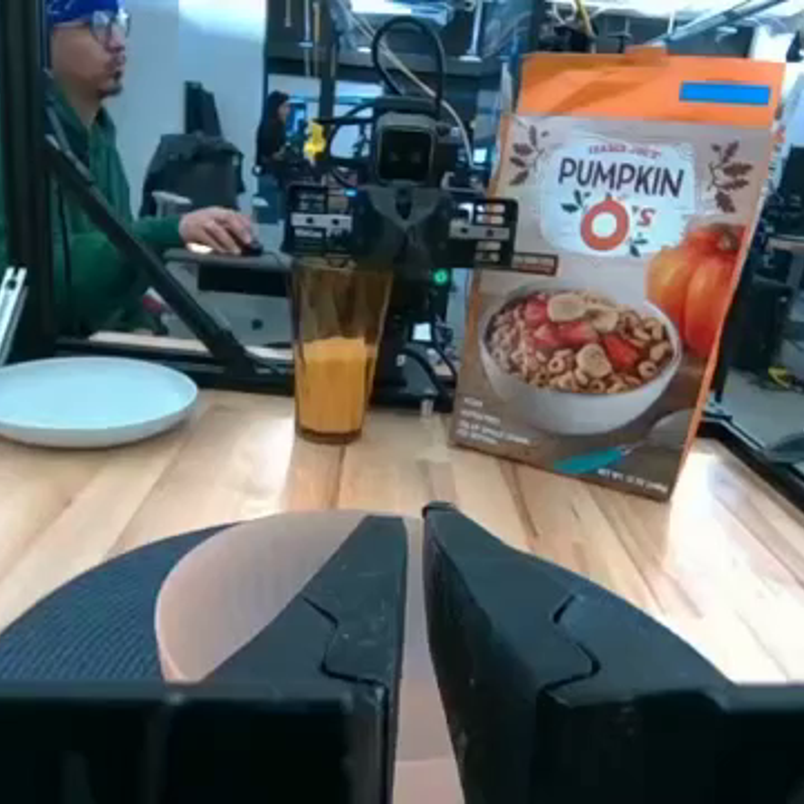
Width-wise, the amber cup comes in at 70 millimetres.
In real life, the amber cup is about 159 millimetres long.
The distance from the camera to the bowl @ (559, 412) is 614 millimetres.
